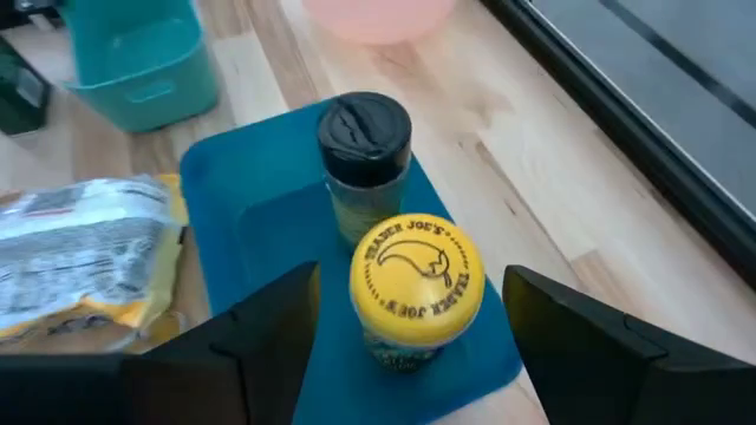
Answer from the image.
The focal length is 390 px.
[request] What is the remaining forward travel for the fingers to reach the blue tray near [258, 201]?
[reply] About 171 millimetres
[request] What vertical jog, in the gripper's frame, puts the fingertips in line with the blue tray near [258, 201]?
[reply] Down 34 millimetres
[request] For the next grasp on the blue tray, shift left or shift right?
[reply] Left
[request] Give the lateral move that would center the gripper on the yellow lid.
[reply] Right 3 millimetres
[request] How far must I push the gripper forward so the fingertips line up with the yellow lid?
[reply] About 24 millimetres
